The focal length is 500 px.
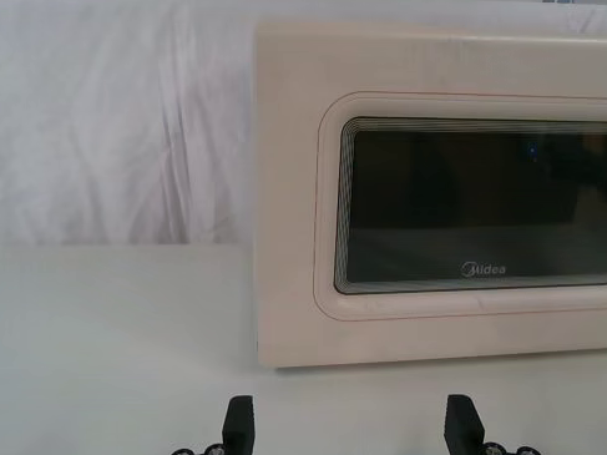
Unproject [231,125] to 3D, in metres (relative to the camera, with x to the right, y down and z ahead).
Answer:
(-0.095, -0.134, 0.659)

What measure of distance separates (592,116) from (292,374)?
28.5 cm

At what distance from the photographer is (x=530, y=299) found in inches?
14.61

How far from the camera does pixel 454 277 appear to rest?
1.193 ft

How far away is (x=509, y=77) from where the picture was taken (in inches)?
12.01

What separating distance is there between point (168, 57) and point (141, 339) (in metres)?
0.366

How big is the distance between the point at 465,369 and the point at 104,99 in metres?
0.536

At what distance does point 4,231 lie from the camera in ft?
2.252

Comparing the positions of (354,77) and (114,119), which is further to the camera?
(114,119)

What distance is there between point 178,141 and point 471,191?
1.432 feet

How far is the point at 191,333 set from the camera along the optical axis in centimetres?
44.8

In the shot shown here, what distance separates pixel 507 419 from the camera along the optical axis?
0.336 m

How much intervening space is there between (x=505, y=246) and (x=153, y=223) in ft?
1.608

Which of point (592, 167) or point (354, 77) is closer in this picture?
point (354, 77)

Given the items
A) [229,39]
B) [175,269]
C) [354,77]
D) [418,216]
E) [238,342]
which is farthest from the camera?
[229,39]

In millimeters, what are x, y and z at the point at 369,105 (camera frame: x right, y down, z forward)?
(40, -74, 302)

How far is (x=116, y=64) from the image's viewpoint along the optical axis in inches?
24.68

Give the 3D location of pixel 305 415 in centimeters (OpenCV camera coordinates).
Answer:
(0.2, 13.3, 34.5)

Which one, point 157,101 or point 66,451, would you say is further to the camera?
point 157,101

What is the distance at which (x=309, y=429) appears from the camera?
33.2 centimetres

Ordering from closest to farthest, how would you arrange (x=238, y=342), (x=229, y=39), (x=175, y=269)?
(x=238, y=342), (x=175, y=269), (x=229, y=39)

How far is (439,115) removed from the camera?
31.0 cm

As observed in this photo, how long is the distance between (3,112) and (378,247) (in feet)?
1.786
